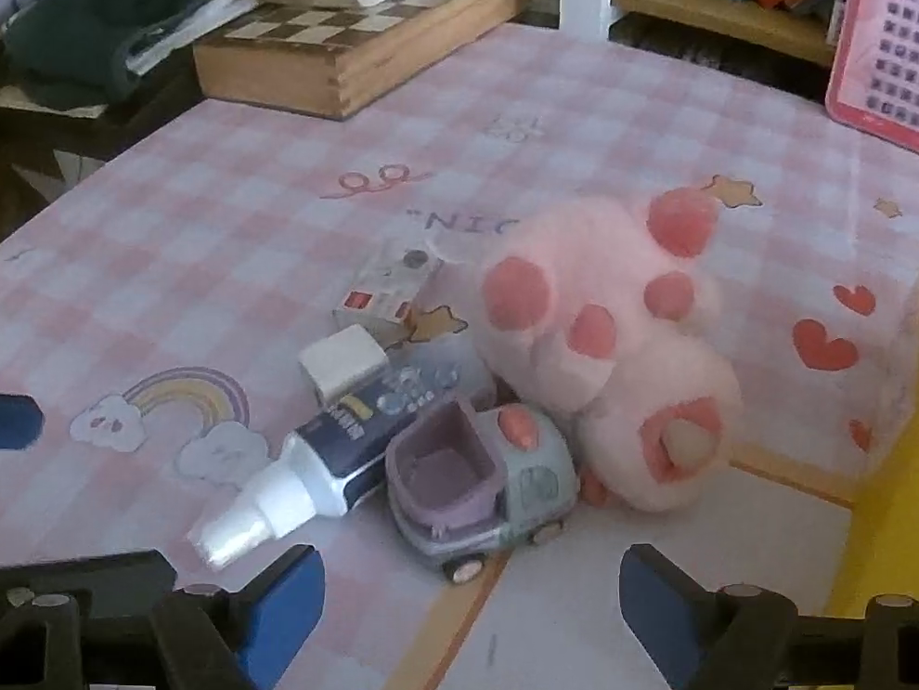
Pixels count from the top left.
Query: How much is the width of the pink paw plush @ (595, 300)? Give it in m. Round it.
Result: 0.07 metres wide.
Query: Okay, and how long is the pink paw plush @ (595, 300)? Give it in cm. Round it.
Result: Best guess, 10 centimetres.
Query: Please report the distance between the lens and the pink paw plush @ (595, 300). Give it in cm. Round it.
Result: Looks like 21 centimetres.
